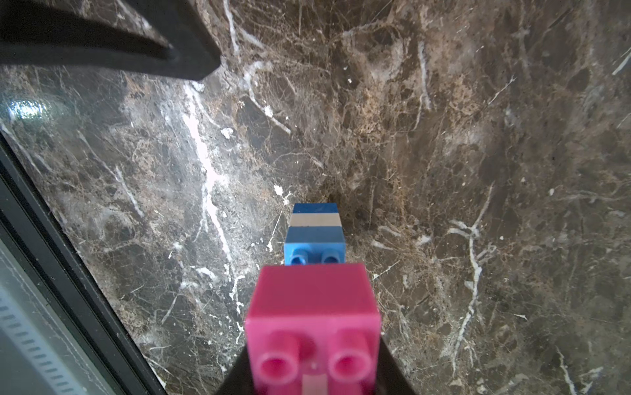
Looking through the camera, the pink brick at (313, 328) is about 5.7 centimeters away.
The depth of the spot at (72, 231) is 21.9 centimeters.
The camera depth at the spot at (553, 356) is 26.2 centimeters.
The distance separating the pink brick at (313, 328) and the spot at (553, 356) is roughly 38.0 centimeters.
